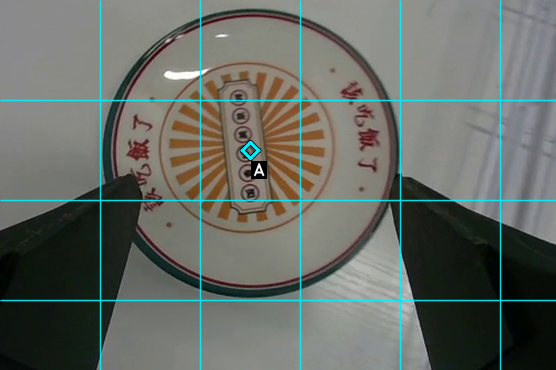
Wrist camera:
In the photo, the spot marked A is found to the left of the gripper.
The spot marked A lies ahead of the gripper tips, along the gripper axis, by 109mm.
